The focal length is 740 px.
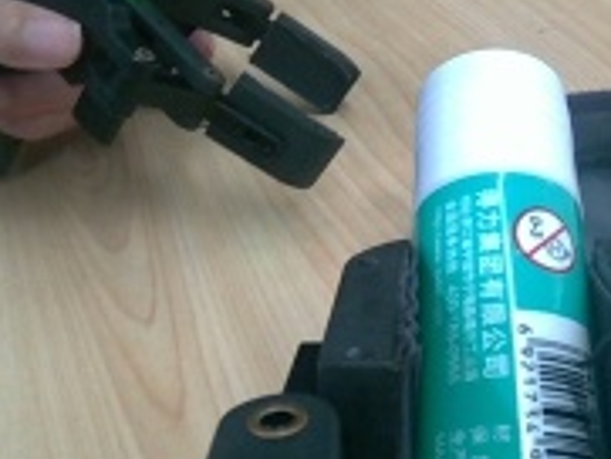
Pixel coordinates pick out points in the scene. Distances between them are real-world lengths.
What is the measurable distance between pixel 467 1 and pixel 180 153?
16.6cm

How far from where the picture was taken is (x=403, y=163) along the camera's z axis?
11.19 inches

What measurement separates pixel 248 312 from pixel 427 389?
16.1 centimetres

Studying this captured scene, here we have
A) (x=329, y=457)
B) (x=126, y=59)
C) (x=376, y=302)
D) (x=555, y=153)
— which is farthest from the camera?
(x=126, y=59)

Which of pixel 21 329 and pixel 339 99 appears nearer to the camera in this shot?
pixel 21 329

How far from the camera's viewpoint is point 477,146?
10.7 centimetres

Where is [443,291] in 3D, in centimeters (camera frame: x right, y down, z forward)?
(1.8, 0.8, 9.2)

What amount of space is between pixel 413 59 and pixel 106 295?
170 mm

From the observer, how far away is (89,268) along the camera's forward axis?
27.3cm

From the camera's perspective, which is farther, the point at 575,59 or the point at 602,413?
the point at 575,59

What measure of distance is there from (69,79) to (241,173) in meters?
0.068

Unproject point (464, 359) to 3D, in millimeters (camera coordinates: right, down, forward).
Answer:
(19, 15, 85)

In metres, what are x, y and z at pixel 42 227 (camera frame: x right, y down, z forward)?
(-0.095, 0.000, 0.294)

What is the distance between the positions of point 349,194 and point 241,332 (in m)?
0.070

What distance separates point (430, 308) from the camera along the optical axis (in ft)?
0.305

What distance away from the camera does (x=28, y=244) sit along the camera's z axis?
0.288m

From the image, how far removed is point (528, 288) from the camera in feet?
0.287

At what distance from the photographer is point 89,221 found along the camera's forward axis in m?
0.292

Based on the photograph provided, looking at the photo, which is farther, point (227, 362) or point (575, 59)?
point (575, 59)

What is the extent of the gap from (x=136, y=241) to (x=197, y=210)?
2.4cm

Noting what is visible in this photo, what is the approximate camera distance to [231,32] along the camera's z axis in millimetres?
299

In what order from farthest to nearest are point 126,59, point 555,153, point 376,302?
point 126,59 > point 555,153 > point 376,302

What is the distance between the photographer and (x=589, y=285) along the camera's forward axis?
0.298 ft
